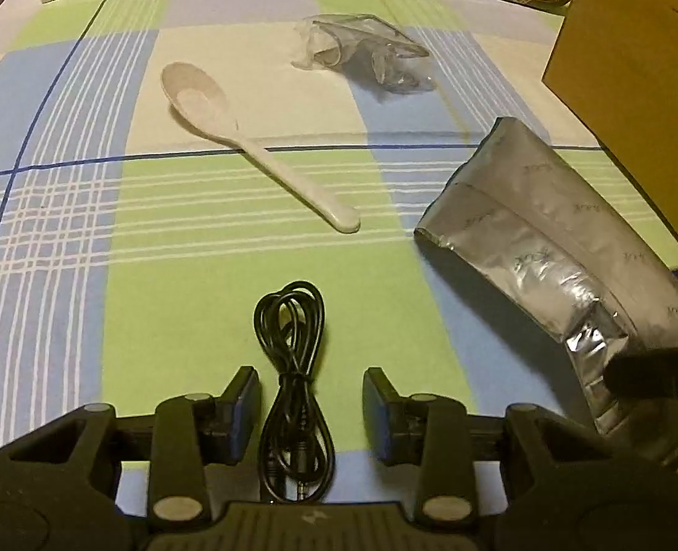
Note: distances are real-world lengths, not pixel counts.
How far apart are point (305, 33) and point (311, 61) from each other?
2.5cm

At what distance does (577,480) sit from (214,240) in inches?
7.21

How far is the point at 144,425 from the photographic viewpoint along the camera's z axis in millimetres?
94

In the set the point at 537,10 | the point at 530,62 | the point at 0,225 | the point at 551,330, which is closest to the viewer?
the point at 551,330

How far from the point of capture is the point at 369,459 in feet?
0.519

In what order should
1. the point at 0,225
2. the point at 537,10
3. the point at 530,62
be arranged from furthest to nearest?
the point at 537,10 → the point at 530,62 → the point at 0,225

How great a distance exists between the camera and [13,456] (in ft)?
0.213

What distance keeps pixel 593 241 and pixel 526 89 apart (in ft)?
0.784

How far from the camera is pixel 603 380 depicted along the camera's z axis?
0.484 ft

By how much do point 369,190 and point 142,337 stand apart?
13.8 cm

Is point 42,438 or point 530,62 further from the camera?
point 530,62

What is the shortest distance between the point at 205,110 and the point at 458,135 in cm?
16.2

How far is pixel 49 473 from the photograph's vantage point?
5.9cm

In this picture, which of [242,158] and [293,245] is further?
[242,158]

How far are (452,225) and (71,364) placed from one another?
0.170 meters

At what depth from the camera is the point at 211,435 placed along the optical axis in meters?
0.099

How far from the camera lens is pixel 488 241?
7.07 inches

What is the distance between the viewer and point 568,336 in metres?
0.156

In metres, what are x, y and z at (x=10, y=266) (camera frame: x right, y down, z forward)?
(-0.158, -0.003, 0.183)

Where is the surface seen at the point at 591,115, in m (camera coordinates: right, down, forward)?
(0.206, -0.127, 0.317)

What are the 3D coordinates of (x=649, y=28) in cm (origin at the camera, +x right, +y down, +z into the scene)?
(21.9, -16.8, 23.3)

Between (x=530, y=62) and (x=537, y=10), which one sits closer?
(x=530, y=62)

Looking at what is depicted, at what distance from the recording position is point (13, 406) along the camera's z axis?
0.145 meters
